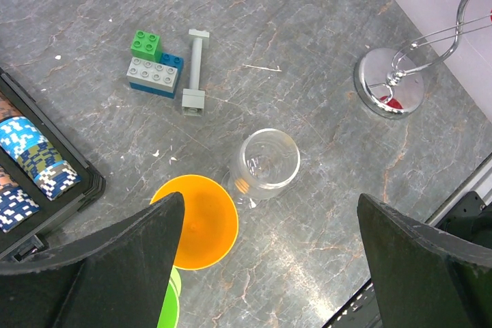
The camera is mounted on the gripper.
If this photo were printed mirror-reversed across a two-page spread, which page would the black case located at x=57, y=210 be on, right or left?
right

With pixel columns counted from the left edge, is the centre column minus the small green brick located at x=145, y=48's column positive or negative?
positive

Poking the small green brick located at x=145, y=48 so it moves toward the image's vertical centre line: left or right side?
left

